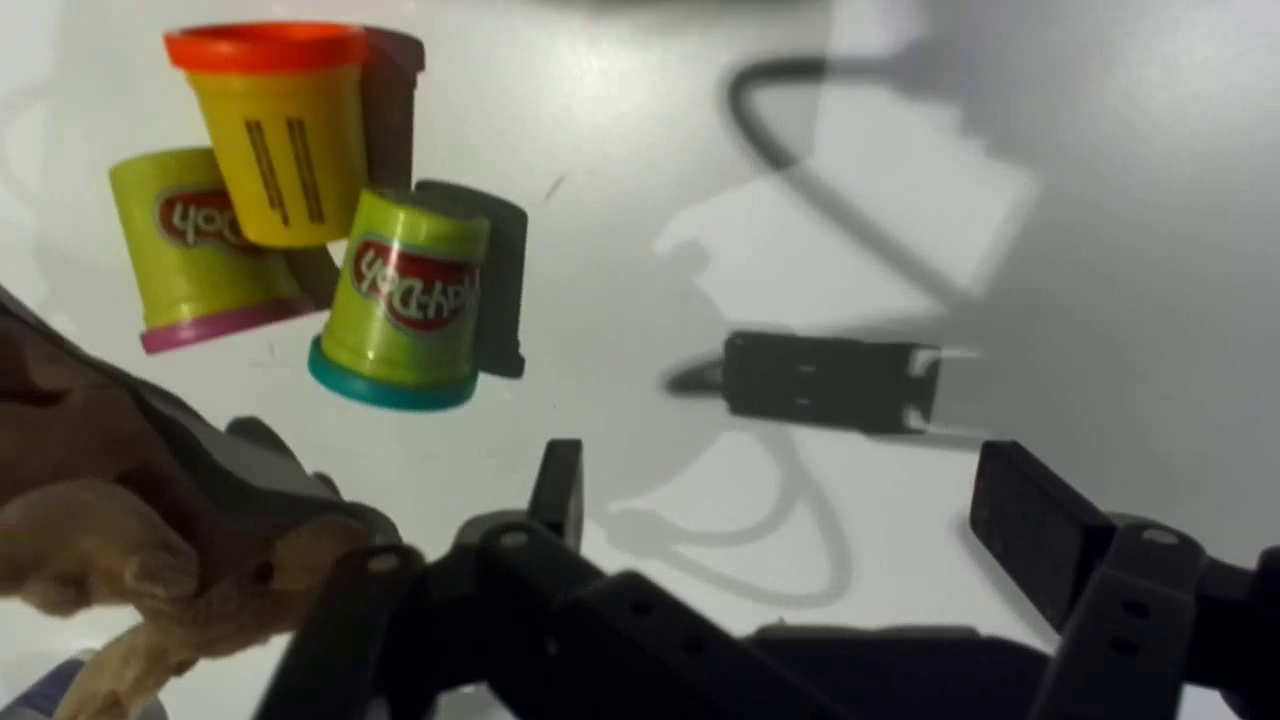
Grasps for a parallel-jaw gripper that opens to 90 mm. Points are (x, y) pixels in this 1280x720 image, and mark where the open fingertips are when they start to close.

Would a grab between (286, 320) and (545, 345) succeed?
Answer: Yes

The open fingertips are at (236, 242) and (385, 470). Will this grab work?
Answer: No

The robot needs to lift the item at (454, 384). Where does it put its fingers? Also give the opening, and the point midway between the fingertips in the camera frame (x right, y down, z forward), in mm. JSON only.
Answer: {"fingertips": [[350, 166], [506, 415]], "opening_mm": 89, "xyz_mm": [-66, -21, 227]}

